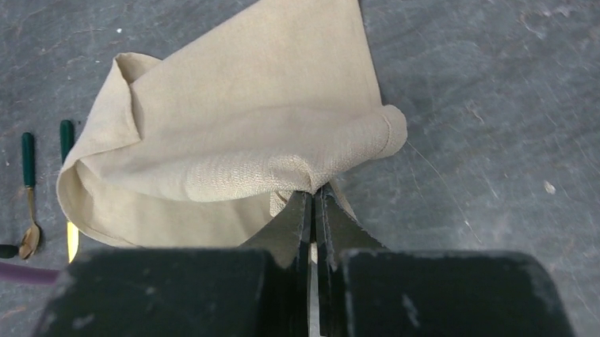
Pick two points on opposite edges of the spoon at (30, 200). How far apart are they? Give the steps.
Real size: about 17.5 cm
Edges: (29, 256), (33, 136)
Size in the image = sqrt((33 - 29)^2 + (256 - 136)^2) = 120 px
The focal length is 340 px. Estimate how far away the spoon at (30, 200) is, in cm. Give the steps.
Distance from the camera = focal length * real size / size in the image = 340 * 17.5 / 120 = 49.6 cm
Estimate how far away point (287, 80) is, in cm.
36.6
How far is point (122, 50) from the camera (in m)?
0.46
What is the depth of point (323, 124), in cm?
33.7
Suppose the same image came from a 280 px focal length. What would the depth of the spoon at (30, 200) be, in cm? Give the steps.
Distance from the camera = focal length * real size / size in the image = 280 * 17.5 / 120 = 40.8 cm
